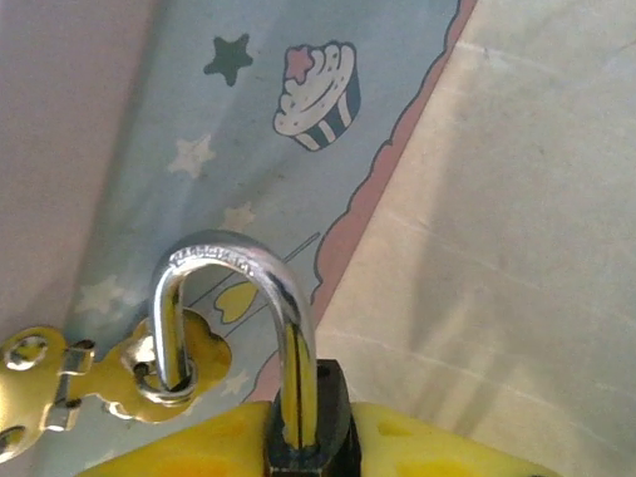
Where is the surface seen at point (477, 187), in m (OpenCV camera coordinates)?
(0.029, -0.009, 0.090)

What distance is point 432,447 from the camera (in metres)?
0.072

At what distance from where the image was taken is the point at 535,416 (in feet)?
0.273

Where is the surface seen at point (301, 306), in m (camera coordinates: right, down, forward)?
(-0.002, 0.010, 0.074)

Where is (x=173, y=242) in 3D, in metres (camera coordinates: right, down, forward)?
(-0.023, 0.001, 0.079)

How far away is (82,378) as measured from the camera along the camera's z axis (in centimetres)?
7.7

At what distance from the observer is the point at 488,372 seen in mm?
89

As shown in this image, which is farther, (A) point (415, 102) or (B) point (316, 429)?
(A) point (415, 102)

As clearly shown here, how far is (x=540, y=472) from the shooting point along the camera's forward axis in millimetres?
66

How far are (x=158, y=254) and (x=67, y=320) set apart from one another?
0.017 meters

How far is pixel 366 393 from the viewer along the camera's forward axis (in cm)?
10.6

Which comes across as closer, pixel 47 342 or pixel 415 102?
pixel 47 342

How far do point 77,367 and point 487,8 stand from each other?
92 mm

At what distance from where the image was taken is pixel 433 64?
0.093 metres

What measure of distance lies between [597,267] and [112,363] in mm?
79

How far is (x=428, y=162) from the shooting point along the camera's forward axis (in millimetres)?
96

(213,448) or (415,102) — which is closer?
(213,448)

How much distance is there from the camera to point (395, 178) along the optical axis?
0.101m

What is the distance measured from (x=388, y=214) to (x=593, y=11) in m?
0.049

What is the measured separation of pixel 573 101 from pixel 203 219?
6.3 cm

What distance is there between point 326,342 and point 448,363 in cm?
3.0
